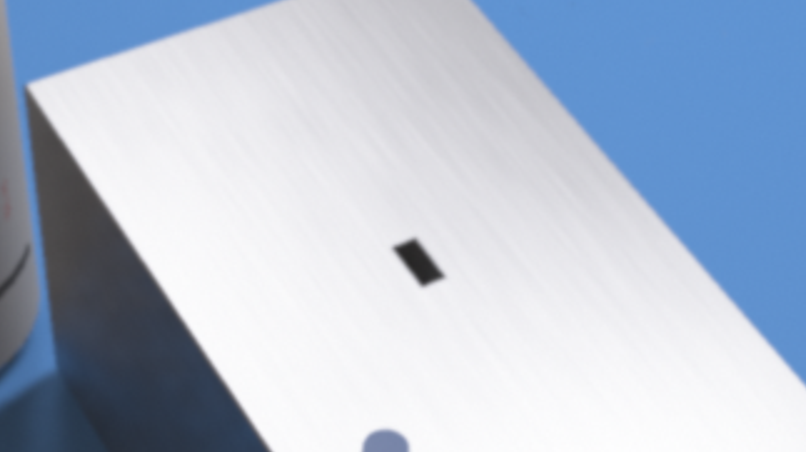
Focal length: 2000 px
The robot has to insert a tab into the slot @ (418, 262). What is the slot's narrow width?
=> ~0.005 m
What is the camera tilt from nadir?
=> ~43 degrees
